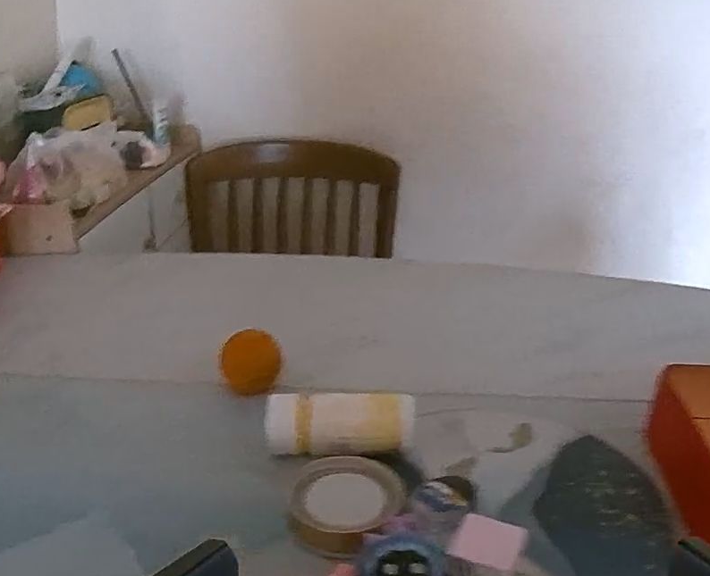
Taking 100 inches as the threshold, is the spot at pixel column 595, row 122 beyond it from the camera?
No
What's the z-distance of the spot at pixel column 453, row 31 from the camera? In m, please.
1.310 metres
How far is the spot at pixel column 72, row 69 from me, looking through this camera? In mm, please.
1282 millimetres
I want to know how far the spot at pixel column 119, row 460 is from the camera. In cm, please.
48.3 centimetres
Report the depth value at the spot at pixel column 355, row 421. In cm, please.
46.8 centimetres
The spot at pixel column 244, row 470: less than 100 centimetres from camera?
Yes
